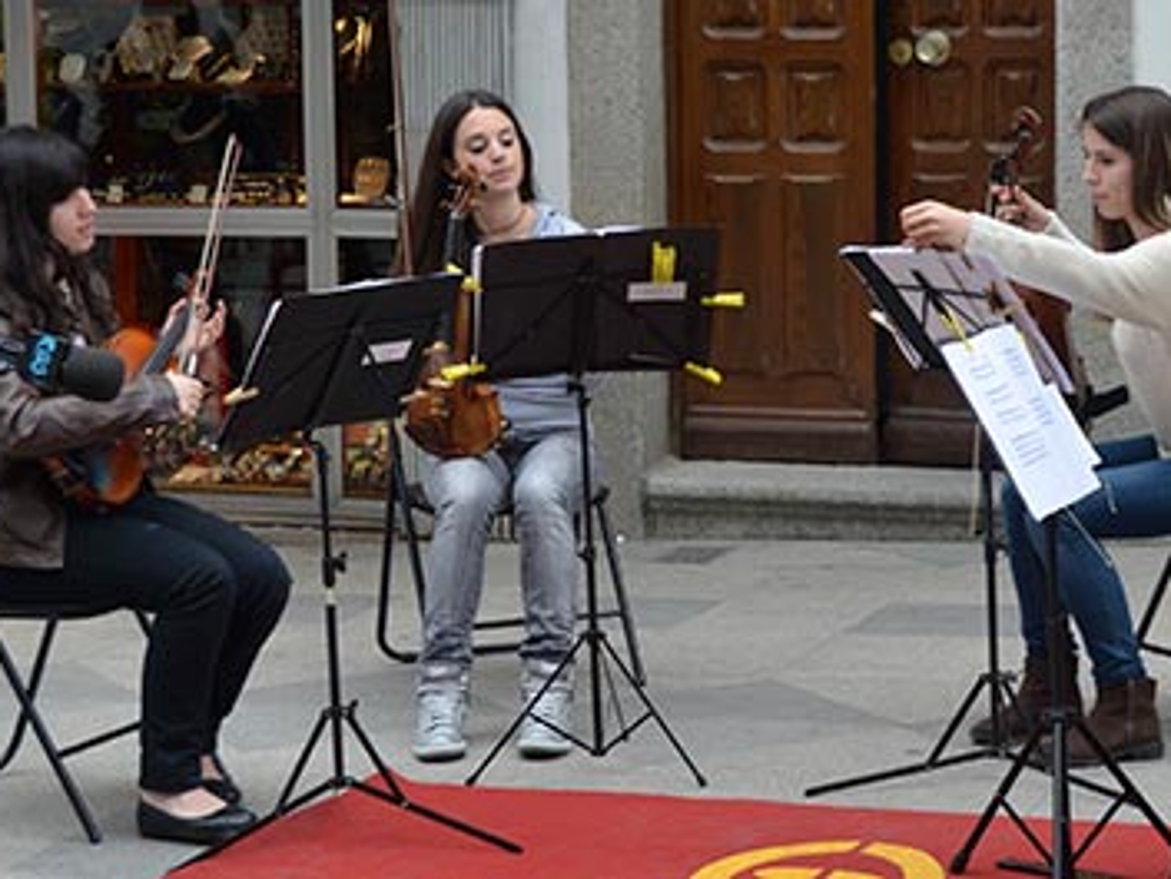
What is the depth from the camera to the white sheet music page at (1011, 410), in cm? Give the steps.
Edges: (976, 334), (1075, 503)
Real size parallel to the image plane ≈ 35.6 cm
Size in the image = sqrt((1075 - 976)^2 + (503 - 334)^2) = 196 px
Focal length ≈ 3260 px
Distance from the camera = focal length * real size / size in the image = 3260 * 35.6 / 196 = 592.1 cm
